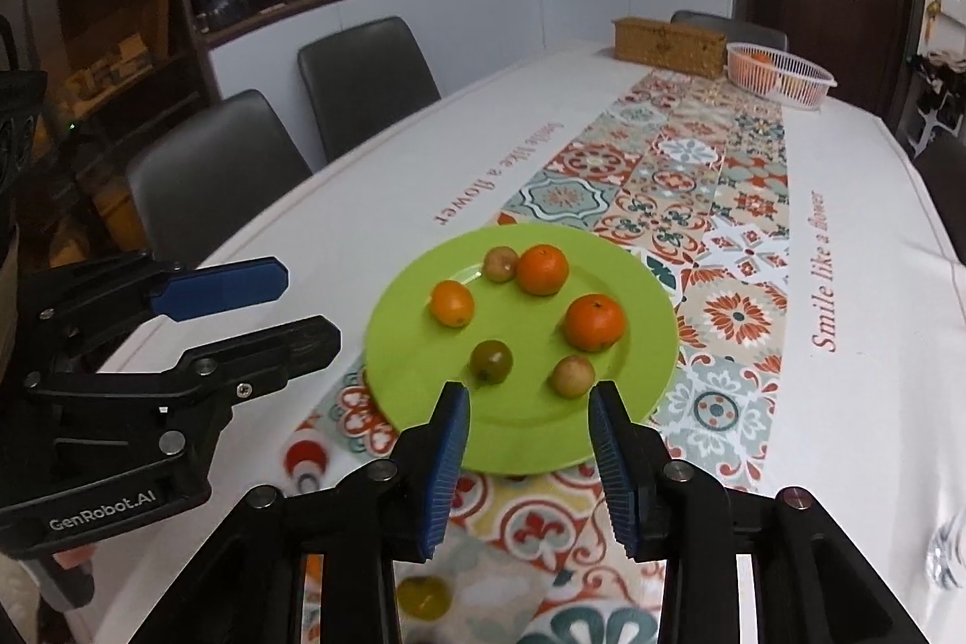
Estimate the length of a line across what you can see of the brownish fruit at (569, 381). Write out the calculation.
True size ≈ 2.8 cm
Edges: (559, 394), (586, 359)
Apparent size = √((586 − 559)² + (394 − 359)²) = 44 px
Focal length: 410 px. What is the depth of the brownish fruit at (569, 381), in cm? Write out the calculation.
Distance = focal length × true size ÷ apparent size = 410 × 2.8 ÷ 44 = 26.1 cm
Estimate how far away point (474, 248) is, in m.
0.347
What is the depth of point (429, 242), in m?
0.388
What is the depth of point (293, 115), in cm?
86.4
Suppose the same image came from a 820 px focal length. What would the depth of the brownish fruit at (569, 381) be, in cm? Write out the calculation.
Distance = focal length × true size ÷ apparent size = 820 × 2.8 ÷ 44 = 52.2 cm
